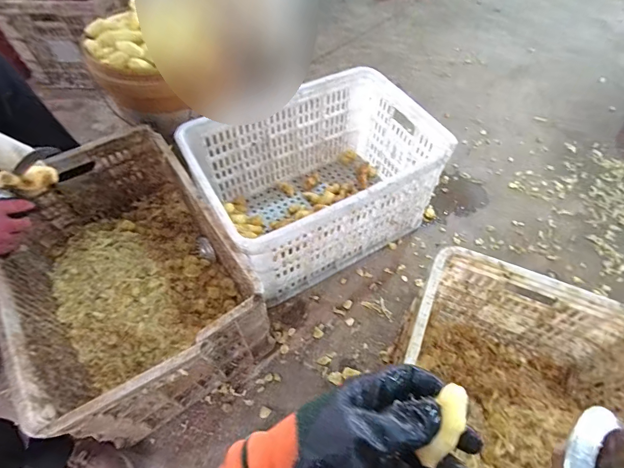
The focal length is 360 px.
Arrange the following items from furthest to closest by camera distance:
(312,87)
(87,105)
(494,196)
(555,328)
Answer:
1. (87,105)
2. (494,196)
3. (312,87)
4. (555,328)

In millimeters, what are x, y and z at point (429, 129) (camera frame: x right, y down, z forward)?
(274, -243, 815)

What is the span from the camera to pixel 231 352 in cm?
67.3

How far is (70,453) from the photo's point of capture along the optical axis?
626 millimetres

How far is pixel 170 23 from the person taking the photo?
2.513 feet

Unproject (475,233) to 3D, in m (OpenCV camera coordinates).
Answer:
(0.449, -0.002, 0.953)

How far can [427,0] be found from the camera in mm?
1734

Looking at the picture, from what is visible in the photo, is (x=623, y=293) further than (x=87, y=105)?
No

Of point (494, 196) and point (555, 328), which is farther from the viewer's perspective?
point (494, 196)

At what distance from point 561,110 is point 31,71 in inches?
72.89

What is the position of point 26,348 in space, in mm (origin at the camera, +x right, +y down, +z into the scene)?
(-423, 171, 558)

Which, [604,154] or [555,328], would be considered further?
[604,154]

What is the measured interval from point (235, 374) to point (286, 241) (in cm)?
30.4

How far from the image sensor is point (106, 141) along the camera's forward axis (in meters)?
0.782

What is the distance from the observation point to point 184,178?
0.708m

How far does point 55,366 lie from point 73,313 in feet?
0.488

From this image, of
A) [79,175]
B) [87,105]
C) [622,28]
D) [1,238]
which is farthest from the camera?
[622,28]

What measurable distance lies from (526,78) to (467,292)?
1.098m

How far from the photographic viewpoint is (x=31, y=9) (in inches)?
46.50

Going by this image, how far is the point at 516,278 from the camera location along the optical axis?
579 mm

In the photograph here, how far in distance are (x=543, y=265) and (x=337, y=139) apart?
65.0 centimetres

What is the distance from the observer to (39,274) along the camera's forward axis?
764 mm

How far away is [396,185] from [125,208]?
26.27 inches
